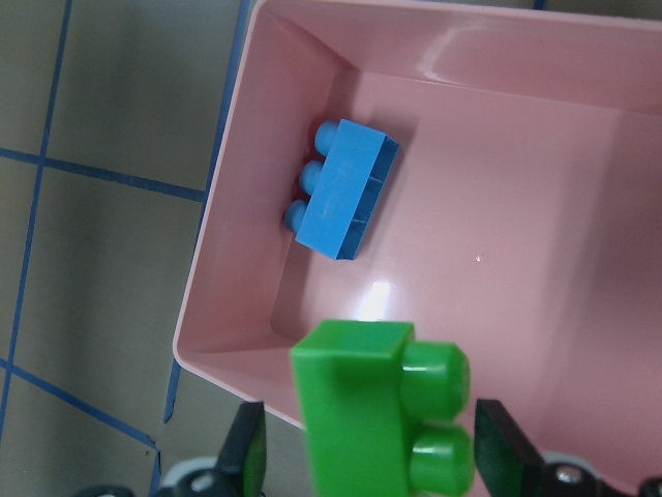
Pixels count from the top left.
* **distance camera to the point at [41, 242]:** 21.1in
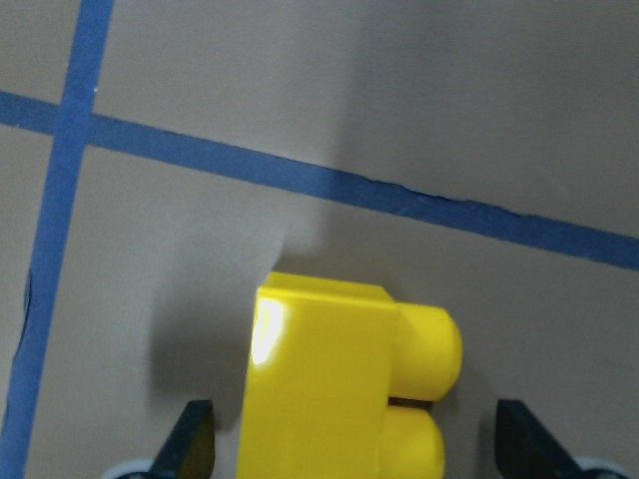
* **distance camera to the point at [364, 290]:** 5.3in
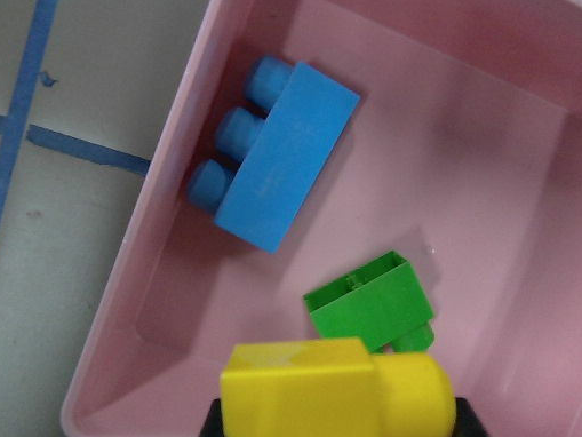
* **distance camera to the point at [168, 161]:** 8.7in
